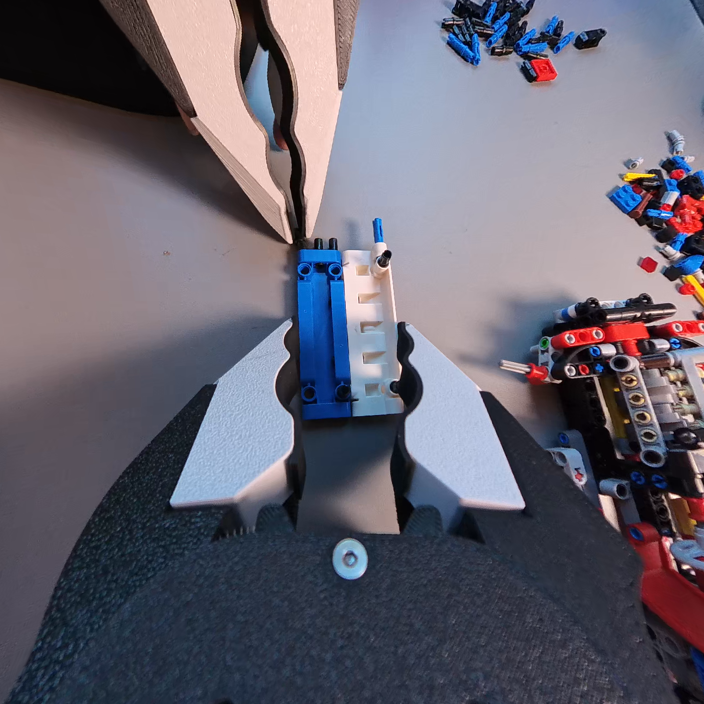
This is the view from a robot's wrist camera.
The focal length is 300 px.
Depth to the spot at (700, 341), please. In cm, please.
18.7
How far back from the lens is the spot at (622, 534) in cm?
14.2
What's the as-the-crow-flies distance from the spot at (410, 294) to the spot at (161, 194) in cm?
14.9
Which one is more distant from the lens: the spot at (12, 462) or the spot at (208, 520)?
spot at (12, 462)
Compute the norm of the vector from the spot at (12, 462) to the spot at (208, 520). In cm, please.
13.3
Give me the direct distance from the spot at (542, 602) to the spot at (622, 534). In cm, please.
14.9
